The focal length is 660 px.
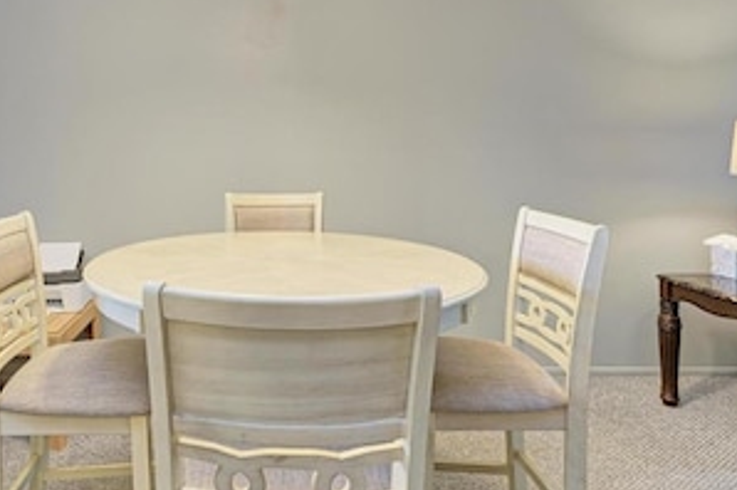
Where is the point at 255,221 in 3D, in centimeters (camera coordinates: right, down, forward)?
(-45, -10, 252)

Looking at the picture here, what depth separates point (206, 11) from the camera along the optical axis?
3.05 meters

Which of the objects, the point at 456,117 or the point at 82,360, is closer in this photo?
the point at 82,360

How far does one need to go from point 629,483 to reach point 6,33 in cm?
319

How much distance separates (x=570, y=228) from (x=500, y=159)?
67.0 inches

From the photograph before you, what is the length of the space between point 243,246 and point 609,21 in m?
2.41

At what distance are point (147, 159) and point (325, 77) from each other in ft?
3.23

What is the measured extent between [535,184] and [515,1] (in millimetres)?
920

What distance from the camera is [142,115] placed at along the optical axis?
3.08m

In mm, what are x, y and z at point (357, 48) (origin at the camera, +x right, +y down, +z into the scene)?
(-68, -992, 3237)

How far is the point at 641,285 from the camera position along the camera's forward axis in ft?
11.9

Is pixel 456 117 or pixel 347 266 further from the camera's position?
pixel 456 117

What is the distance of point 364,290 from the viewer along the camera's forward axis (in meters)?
1.46

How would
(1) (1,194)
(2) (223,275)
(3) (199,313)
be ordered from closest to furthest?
(3) (199,313) → (2) (223,275) → (1) (1,194)

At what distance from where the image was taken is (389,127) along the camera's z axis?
3327 mm

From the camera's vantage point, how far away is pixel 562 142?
3.49 metres

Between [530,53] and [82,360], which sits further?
[530,53]

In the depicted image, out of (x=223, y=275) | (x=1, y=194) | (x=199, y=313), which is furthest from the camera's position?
(x=1, y=194)

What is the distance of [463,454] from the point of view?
106 inches

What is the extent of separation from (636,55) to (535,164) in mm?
734

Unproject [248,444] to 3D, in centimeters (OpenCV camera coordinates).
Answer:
(-19, 29, 102)

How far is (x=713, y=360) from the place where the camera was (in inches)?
148

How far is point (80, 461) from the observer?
2.38 meters
